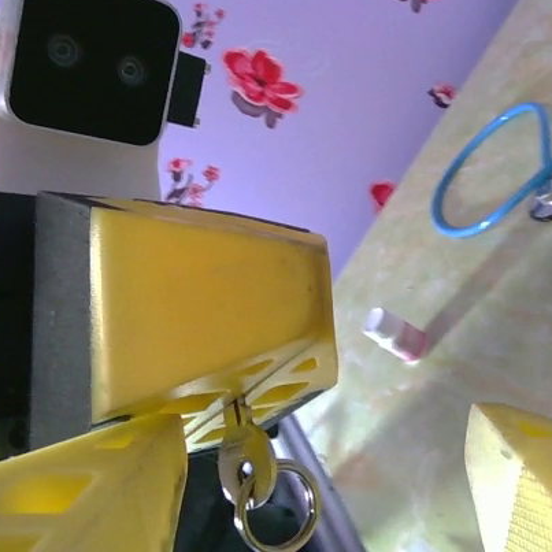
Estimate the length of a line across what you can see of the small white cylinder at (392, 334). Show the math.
Actual span ≈ 5.9 cm
Endpoints: (365, 319), (425, 352)
Apparent span = √((425 − 365)² + (352 − 319)²) = 68 px
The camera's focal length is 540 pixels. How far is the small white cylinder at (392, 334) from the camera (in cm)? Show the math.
Depth = focal length × actual span / apparent span = 540 × 5.9 / 68 = 46.9 cm
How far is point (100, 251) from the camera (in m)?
0.083
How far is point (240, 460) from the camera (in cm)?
9.8
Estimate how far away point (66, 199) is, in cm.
10.0
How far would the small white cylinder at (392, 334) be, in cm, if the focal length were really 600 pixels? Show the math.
Depth = focal length × actual span / apparent span = 600 × 5.9 / 68 = 52.1 cm
